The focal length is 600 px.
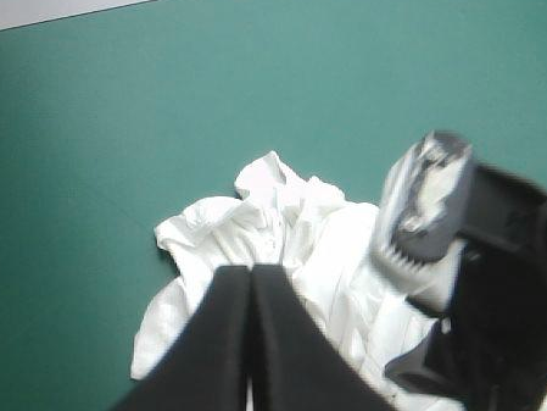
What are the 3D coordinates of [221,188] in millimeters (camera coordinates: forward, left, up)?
(577, 50, 16)

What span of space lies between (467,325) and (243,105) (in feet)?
1.257

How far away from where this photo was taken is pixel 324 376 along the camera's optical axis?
0.264ft

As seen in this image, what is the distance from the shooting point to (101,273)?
52.3 centimetres

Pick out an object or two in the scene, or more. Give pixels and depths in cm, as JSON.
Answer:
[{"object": "T-shirt", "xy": [314, 239], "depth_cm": 54.7}]

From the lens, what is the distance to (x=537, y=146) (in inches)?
25.05

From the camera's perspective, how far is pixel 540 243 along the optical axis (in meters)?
0.272

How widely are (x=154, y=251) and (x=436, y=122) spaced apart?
1.065ft

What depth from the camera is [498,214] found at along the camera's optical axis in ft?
0.941

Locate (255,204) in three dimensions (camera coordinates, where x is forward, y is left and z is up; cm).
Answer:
(54.2, 1.6, 0.1)

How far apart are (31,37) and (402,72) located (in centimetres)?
42.0

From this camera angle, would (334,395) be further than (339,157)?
No

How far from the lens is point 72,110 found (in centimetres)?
60.9

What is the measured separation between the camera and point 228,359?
84 mm

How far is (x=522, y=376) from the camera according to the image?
0.298m

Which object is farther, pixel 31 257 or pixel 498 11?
pixel 498 11

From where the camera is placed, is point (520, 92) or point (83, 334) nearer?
point (83, 334)

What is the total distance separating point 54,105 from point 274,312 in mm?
573
